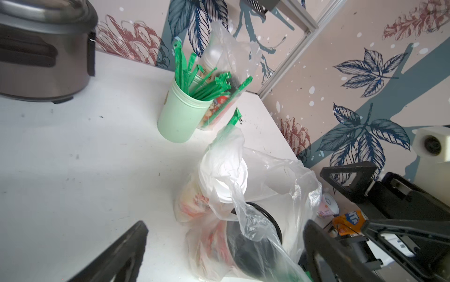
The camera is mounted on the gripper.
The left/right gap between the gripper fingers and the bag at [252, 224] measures 2.8cm right.
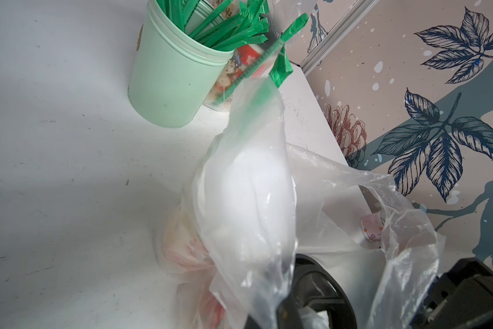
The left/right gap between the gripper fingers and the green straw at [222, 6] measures 6.6cm left.
